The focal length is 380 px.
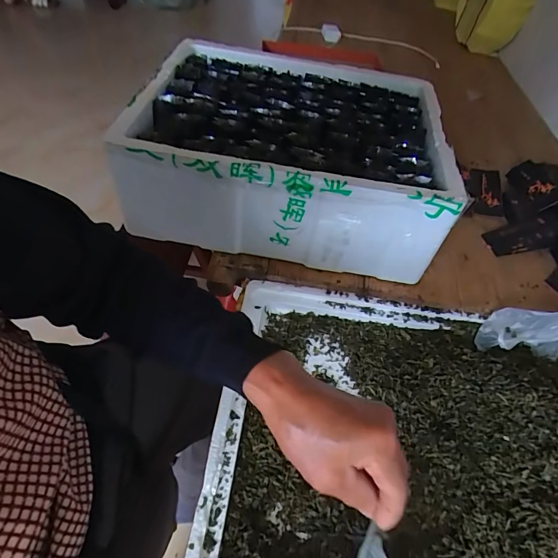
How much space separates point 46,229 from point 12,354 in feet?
0.344

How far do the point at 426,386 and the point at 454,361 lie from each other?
56 mm

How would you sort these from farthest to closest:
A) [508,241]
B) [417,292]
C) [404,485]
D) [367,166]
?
[508,241] → [417,292] → [367,166] → [404,485]

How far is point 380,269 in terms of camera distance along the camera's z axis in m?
0.574

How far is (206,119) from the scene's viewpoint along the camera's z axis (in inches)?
21.92

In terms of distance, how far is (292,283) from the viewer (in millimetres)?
590

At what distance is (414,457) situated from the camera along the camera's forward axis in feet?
1.514

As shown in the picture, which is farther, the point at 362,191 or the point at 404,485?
the point at 362,191

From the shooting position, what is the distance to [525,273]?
0.636m

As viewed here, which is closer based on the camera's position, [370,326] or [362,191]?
[362,191]

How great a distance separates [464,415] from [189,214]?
45.1cm

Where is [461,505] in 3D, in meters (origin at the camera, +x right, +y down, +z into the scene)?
(0.204, 0.253, 0.428)

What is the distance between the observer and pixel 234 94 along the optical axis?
627mm

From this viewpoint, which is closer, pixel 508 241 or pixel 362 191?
pixel 362 191

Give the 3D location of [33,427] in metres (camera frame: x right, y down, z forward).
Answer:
(-0.201, 0.121, 0.312)

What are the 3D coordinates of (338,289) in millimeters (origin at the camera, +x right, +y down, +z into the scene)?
(92, 16, 591)

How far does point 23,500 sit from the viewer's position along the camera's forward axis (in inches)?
10.94

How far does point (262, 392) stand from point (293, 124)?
0.439 metres

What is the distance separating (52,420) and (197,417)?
0.757 feet

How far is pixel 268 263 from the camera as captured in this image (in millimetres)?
591

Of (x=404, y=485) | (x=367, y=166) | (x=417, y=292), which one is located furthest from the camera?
(x=417, y=292)

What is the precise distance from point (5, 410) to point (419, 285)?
532 millimetres

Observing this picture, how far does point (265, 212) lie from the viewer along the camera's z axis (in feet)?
1.699
